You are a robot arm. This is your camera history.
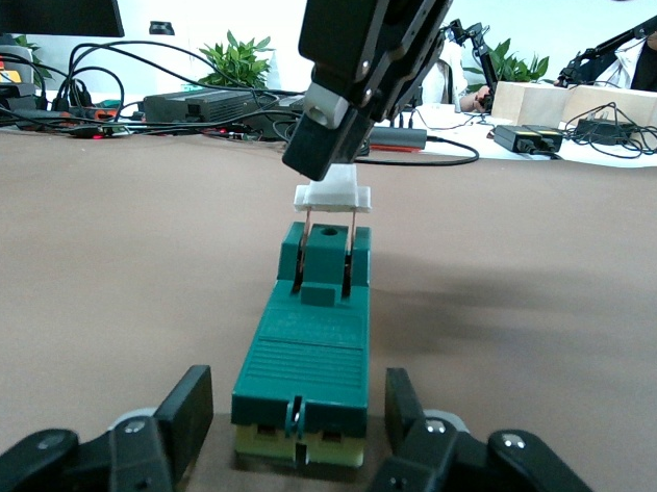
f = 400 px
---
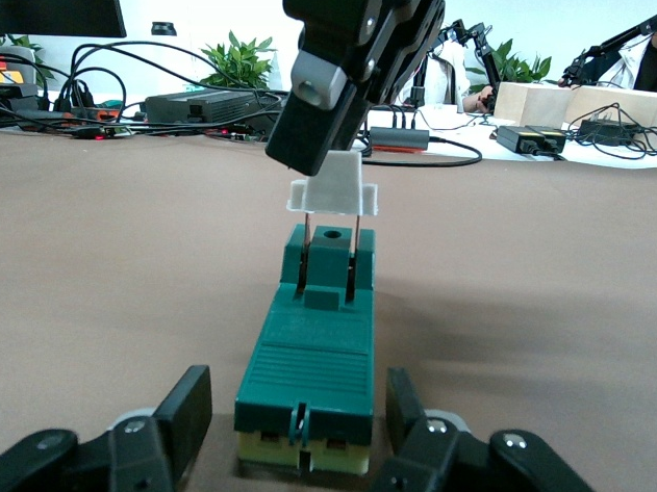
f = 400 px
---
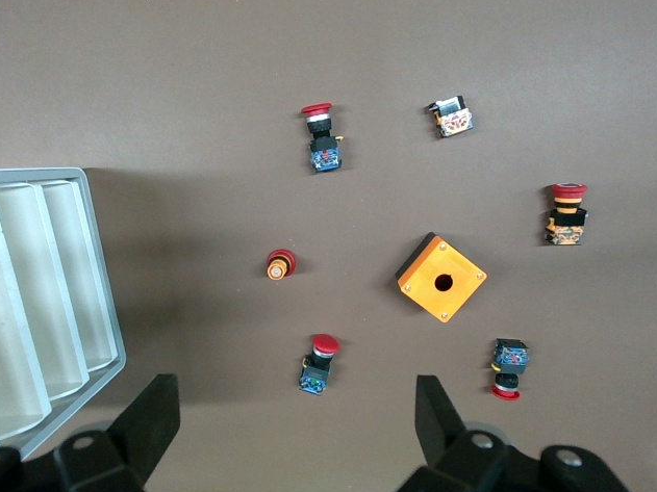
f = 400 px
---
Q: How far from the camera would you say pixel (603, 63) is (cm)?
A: ~47.6 cm
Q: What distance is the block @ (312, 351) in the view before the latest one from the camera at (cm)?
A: ~14.5 cm
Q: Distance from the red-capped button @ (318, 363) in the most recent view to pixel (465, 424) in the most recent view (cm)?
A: ~24.2 cm
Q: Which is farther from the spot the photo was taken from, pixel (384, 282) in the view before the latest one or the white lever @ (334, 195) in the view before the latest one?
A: pixel (384, 282) in the view before the latest one
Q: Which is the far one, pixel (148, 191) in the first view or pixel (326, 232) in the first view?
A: pixel (148, 191) in the first view
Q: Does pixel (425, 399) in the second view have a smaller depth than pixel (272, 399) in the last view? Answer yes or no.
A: yes
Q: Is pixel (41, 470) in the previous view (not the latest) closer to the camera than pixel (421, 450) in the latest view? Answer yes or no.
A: yes
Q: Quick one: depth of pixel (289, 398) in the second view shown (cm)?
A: ~12.6 cm
